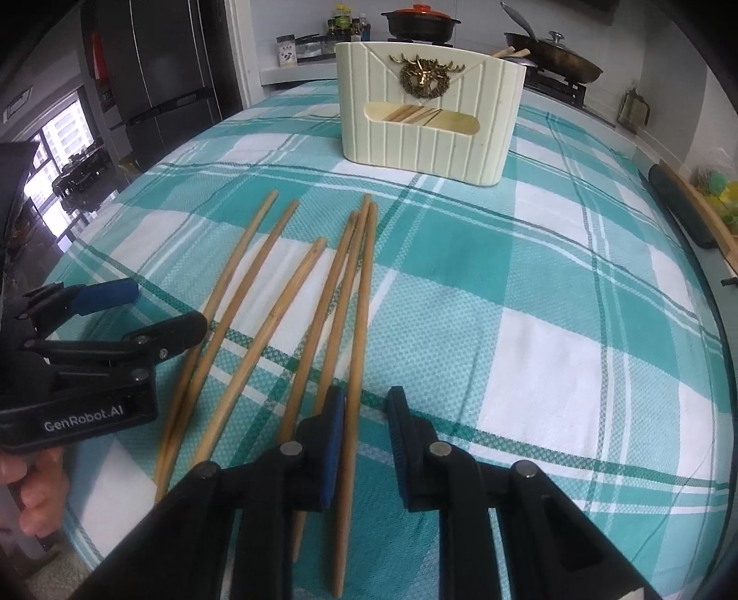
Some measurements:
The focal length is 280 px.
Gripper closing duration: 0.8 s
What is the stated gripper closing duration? 0.8 s
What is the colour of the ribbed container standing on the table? Cream.
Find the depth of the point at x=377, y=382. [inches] 5.1 in
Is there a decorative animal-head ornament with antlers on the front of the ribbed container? Yes, there is.
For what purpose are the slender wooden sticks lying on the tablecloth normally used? Picking up and eating food.
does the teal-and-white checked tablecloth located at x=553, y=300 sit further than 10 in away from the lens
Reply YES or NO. NO
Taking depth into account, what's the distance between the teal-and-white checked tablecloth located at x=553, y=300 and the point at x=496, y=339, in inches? 2.3 in
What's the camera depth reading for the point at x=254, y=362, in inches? 5.2 in
